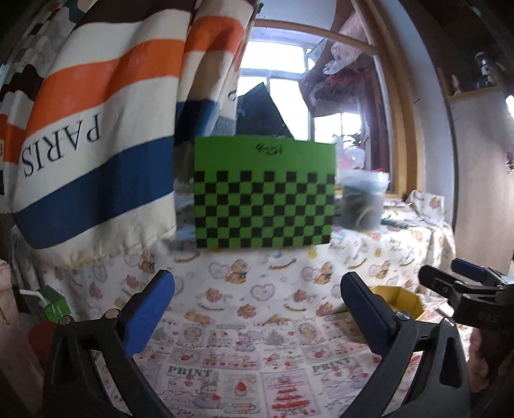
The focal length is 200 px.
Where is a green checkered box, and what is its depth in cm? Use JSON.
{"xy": [263, 190], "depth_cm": 22.4}
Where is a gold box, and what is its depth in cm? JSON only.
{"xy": [398, 298], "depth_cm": 27.8}
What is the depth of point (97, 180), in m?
0.17
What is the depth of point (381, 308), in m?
0.07
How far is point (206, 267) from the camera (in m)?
0.26
